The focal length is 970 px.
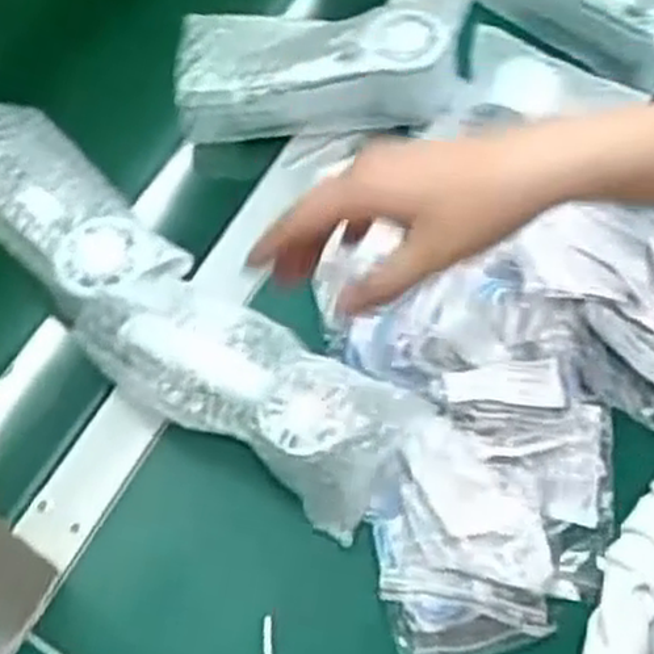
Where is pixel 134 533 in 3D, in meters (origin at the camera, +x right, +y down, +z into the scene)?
(-0.111, 0.116, 0.577)

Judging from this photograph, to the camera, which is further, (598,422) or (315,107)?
(315,107)

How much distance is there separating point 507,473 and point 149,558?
0.21m

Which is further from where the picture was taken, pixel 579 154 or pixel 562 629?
pixel 562 629

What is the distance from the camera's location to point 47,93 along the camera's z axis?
1323 millimetres

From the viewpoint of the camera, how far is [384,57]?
2.101 feet

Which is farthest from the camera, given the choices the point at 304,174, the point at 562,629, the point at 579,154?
the point at 304,174

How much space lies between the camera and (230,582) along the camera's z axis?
572mm

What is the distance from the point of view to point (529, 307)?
594mm

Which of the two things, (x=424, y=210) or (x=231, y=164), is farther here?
(x=231, y=164)

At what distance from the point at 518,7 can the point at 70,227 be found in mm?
370

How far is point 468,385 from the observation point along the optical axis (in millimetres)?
582

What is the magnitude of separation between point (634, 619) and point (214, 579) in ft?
0.73

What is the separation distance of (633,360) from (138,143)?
3.353ft

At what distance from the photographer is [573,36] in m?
0.70

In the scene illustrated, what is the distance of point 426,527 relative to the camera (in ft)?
1.82

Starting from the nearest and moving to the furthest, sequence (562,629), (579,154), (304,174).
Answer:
(579,154), (562,629), (304,174)

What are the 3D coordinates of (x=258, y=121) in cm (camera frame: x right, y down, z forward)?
(-4.9, -14.7, 67.5)

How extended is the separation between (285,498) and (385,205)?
0.781 feet

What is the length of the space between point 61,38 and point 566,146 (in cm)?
102.4

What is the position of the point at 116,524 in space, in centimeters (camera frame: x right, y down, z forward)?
(-12.2, 11.1, 58.0)

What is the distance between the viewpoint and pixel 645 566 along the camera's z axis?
1.747 ft

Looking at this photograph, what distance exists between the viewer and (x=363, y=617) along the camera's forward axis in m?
0.57
